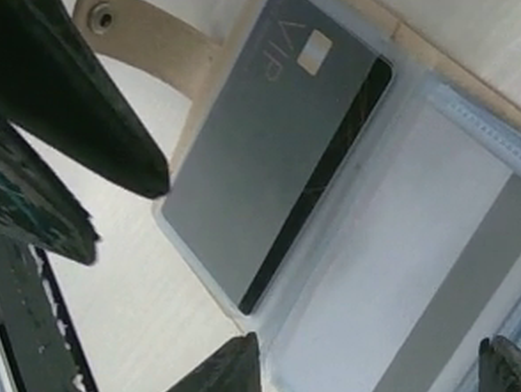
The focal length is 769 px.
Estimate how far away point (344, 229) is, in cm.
20.5
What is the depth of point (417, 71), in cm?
19.4
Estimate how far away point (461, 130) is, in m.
0.183
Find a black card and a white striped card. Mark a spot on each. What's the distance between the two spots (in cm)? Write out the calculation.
Black card: pixel (275, 155), depth: about 22.3 cm
White striped card: pixel (425, 296), depth: about 18.6 cm
Offset in the image plane: about 5.7 cm
Depth offset = 22.3 - 18.6 = 3.7 cm
Total distance = sqrt(offset in the image plane^2 + depth offset^2) = sqrt(5.7^2 + 3.7^2) = 6.8 cm
